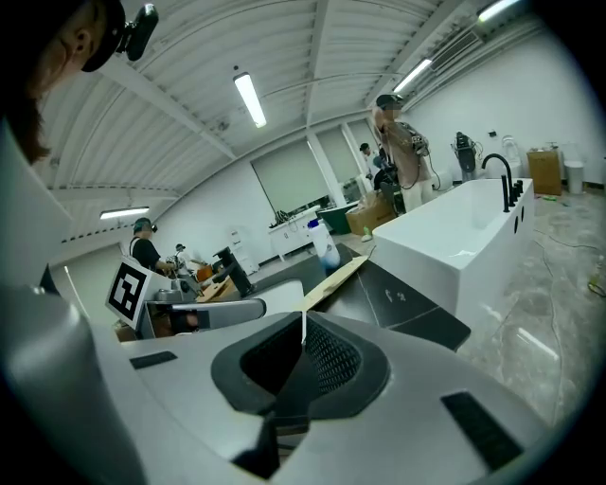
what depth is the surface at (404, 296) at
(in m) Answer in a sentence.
The distance from the camera to the surface at (404, 296) is 0.19 metres.

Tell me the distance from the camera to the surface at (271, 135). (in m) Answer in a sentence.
From the look of it, the surface at (271, 135) is 2.90 metres from the camera.

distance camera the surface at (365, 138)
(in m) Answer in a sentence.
From the look of it, the surface at (365, 138) is 3.30 metres from the camera.

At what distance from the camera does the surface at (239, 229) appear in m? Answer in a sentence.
In camera coordinates, the surface at (239, 229) has a depth of 3.50 metres.

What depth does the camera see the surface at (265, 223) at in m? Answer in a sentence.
The camera is separated from the surface at (265, 223) by 3.55 metres.

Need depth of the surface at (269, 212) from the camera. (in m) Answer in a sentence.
From where the picture was taken, the surface at (269, 212) is about 3.52 metres away.

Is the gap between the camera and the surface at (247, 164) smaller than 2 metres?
no

